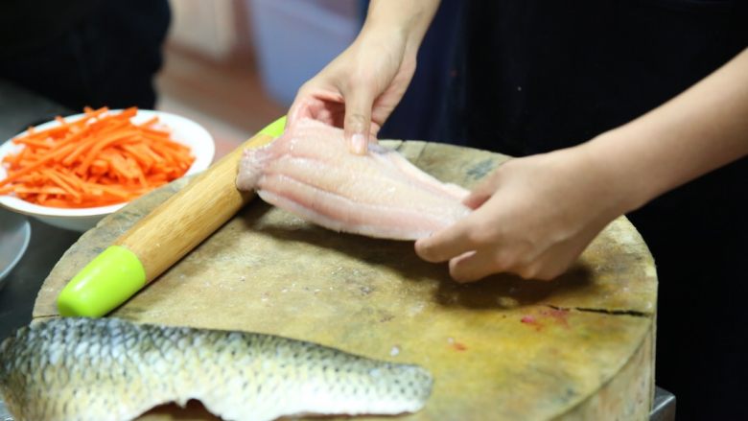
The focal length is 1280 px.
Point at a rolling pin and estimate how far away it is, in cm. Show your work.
Position in the image: (161, 236)
Opposite edges: (61, 315), (284, 125)
Apparent size = sqrt((284 - 61)^2 + (315 - 125)^2) = 293 px
Actual size ≈ 26.1 cm
Distance from the camera = focal length * actual size / apparent size = 1280 * 26.1 / 293 = 114.0 cm
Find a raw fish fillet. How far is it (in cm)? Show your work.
Position in the image: (348, 184)
Opposite edges: (243, 157), (465, 215)
Apparent size = sqrt((465 - 243)^2 + (215 - 157)^2) = 229 px
Actual size ≈ 20.9 cm
Distance from the camera = focal length * actual size / apparent size = 1280 * 20.9 / 229 = 116.8 cm
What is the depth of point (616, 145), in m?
1.002
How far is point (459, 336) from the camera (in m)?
1.033
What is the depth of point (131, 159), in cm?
137.0
